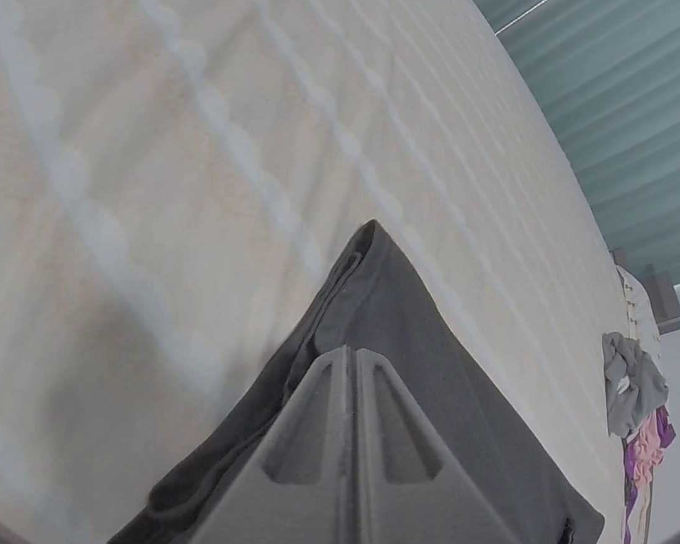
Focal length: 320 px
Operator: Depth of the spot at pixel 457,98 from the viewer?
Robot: ~14.5 inches
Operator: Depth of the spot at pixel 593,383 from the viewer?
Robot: ~19.1 inches
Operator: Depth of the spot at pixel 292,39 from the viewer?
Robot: ~7.3 inches
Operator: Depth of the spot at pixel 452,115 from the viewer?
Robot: ~13.1 inches
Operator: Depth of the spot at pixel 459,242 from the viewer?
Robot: ~10.5 inches
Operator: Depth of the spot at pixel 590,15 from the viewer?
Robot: ~32.9 inches
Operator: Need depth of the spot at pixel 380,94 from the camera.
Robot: ~9.4 inches
